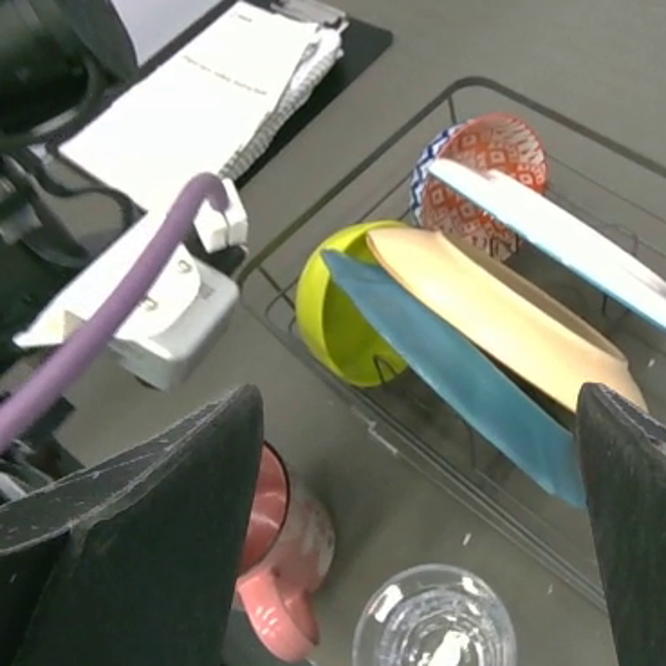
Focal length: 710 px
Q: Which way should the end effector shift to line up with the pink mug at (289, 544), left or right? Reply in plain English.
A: To reach the pink mug at (289, 544), the hand has to go left.
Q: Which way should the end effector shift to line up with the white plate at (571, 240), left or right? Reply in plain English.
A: To reach the white plate at (571, 240), the hand has to go right.
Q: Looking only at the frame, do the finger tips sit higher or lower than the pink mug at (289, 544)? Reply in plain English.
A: In the frame, the finger tips appear higher than the pink mug at (289, 544).
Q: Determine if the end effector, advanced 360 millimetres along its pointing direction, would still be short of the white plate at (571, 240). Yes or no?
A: No
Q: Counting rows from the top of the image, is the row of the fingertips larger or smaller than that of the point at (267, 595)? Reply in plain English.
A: The row number is smaller for the fingertips.
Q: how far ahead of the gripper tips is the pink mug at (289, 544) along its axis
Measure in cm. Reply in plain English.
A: Looking down the gripper's axis, the fingertips are behind the pink mug at (289, 544) by 6.6 centimetres.
